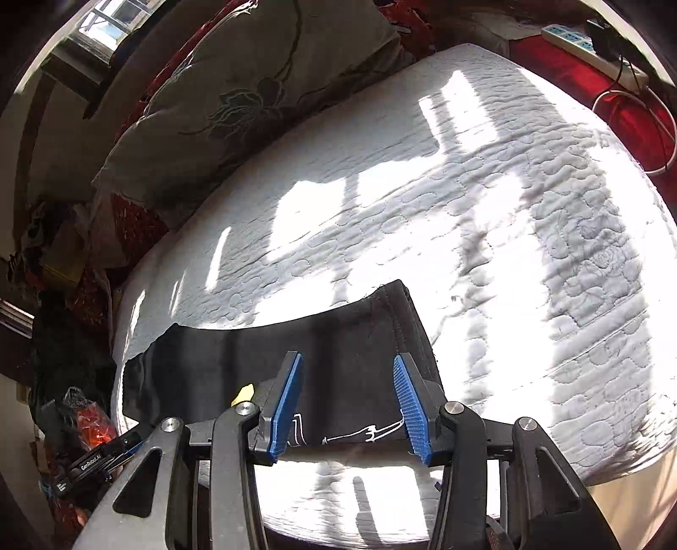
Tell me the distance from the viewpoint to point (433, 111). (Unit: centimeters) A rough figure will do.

About 23 cm.

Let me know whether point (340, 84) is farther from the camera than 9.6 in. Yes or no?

Yes.

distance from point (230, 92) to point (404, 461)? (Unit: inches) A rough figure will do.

About 20 in.

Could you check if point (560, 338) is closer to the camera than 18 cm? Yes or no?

Yes.

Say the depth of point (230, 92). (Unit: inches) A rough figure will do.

About 11 in.

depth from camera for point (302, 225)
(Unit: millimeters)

About 262 mm.

